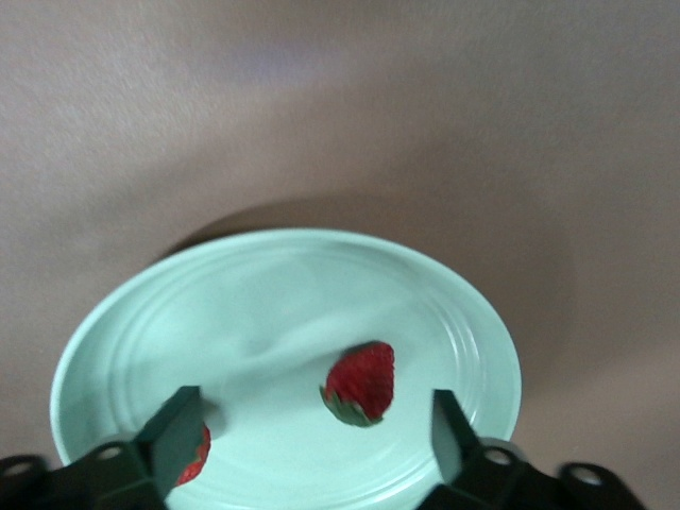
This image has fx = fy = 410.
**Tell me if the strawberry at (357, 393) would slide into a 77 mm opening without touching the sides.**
Yes.

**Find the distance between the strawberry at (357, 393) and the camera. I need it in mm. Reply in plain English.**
It's 183 mm away.

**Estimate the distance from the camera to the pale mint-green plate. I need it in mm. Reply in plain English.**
It's 172 mm away.

